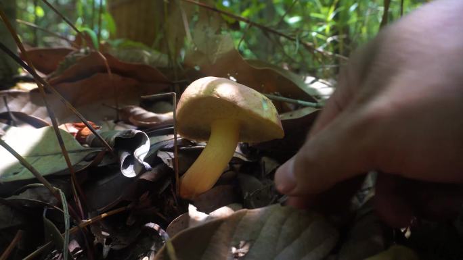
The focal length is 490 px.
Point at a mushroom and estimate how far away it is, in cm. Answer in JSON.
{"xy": [221, 127], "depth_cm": 29.4}
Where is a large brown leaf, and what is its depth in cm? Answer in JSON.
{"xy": [116, 68], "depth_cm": 40.6}
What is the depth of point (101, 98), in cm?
40.3
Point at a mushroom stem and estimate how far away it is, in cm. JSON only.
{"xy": [211, 159], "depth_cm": 28.4}
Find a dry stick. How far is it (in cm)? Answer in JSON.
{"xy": [175, 136], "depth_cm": 27.7}
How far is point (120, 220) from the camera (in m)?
0.27
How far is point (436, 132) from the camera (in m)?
0.20
